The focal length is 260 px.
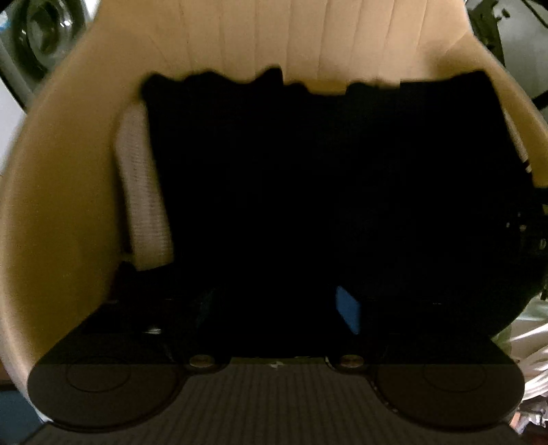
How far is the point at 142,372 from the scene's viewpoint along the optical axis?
5.0 cm

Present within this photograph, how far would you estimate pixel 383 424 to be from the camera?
0.121ft

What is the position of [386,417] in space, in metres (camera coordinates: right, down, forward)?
(0.023, 0.041, 0.038)

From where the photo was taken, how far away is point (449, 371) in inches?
1.83

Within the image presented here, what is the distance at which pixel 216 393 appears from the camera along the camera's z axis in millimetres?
48

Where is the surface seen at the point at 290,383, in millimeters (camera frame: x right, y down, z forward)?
(3, 38, 53)

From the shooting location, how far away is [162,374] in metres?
0.05

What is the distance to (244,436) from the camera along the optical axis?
1.46 inches

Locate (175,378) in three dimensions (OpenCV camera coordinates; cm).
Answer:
(-2.6, 3.9, 5.2)

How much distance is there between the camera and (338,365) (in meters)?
0.06

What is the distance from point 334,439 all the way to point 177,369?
0.04m

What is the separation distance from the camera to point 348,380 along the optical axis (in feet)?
0.17

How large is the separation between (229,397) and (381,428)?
3.4cm

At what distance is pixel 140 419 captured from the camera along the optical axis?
3.5 cm

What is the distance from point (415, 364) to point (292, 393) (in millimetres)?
34

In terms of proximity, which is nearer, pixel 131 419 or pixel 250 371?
pixel 131 419

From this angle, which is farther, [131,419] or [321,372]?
[321,372]

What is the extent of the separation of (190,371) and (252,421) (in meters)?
0.02
